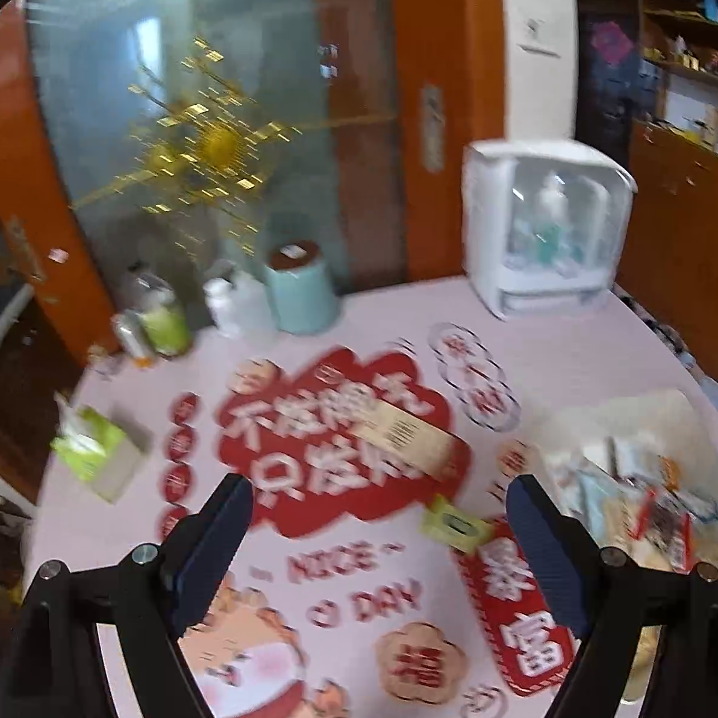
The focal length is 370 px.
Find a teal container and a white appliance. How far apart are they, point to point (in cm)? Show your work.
Teal container: at (305, 305), depth ≈ 58.5 cm
White appliance: at (546, 208), depth ≈ 49.5 cm
Gap across the image ≈ 41.2 cm
Depth gap = 58.5 - 49.5 = 9.0 cm
Total distance = √(gap across the image² + depth gap²) = √(41.2² + 9.0²) = 42.2 cm
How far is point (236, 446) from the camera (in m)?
0.478
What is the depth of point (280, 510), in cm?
41.1
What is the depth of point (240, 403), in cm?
53.1
